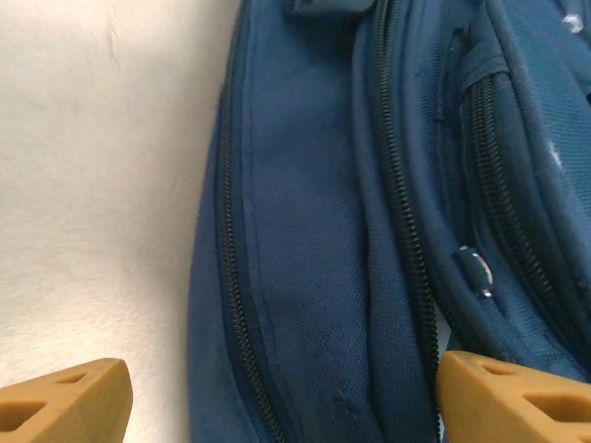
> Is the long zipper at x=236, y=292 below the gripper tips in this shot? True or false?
False.
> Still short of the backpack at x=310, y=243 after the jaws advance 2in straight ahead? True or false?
false
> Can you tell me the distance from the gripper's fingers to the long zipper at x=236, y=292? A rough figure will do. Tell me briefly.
Around 1in to the long zipper at x=236, y=292.
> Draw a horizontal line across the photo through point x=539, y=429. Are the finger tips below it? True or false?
False.
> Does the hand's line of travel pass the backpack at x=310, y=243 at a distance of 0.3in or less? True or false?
false
